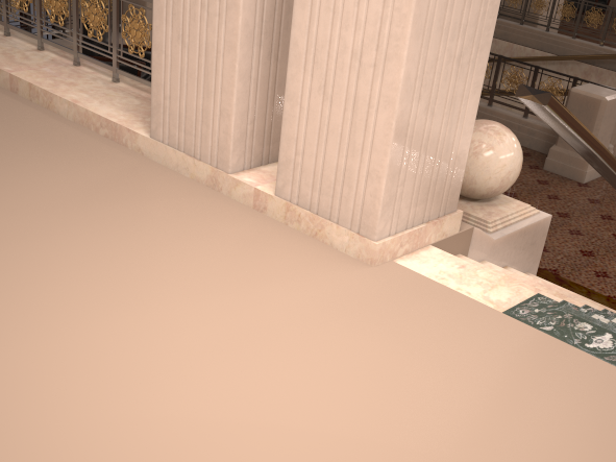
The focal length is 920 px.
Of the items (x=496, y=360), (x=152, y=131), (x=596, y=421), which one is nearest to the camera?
(x=596, y=421)

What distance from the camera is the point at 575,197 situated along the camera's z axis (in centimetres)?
864

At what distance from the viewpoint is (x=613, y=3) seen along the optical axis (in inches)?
710

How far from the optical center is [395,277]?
4494 millimetres

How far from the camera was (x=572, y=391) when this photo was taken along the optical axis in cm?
371

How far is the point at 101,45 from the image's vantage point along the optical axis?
950cm

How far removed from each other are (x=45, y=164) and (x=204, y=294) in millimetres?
1738

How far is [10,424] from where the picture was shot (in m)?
3.11

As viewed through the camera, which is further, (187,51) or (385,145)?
(187,51)

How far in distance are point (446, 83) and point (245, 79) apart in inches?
43.7

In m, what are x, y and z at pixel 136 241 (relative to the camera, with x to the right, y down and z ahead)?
(-0.85, 0.05, 4.55)

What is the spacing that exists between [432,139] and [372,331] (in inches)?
43.6

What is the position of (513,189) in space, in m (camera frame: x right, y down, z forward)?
(1.89, -0.37, 8.67)

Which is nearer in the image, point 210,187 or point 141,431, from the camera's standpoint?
point 141,431

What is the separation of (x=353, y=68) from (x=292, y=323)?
1.25 m

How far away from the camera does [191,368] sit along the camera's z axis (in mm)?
3558

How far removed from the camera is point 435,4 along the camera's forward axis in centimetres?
422

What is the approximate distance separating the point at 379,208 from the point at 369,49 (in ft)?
2.38

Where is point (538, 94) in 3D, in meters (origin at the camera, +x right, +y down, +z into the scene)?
(0.95, -0.55, 3.92)

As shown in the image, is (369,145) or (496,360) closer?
(496,360)

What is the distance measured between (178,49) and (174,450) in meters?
2.76

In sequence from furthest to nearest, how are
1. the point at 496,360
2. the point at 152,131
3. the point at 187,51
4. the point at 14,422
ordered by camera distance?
the point at 152,131 > the point at 187,51 > the point at 496,360 > the point at 14,422

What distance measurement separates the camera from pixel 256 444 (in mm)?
3156
